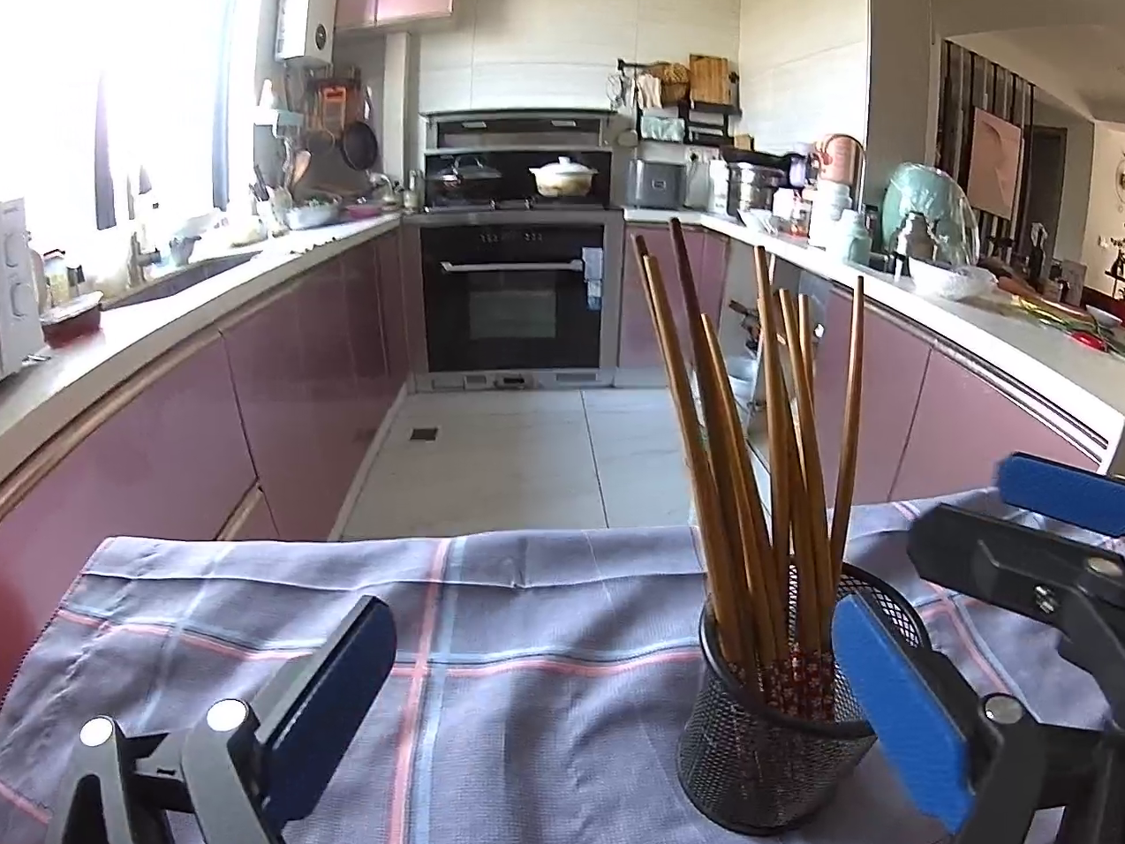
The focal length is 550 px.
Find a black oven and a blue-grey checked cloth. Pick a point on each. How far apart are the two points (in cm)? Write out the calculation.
Black oven: at (513, 296), depth ≈ 213.3 cm
Blue-grey checked cloth: at (503, 842), depth ≈ 17.8 cm
Gap across the image ≈ 84.4 cm
Depth gap = 213.3 − 17.8 = 195.5 cm
Straight-line distance = √(gap across the image² + depth gap²) = √(84.4² + 195.5²) = 212.9 cm
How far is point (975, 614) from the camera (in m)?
0.295
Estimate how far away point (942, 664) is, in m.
0.078
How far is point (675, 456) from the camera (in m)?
1.905
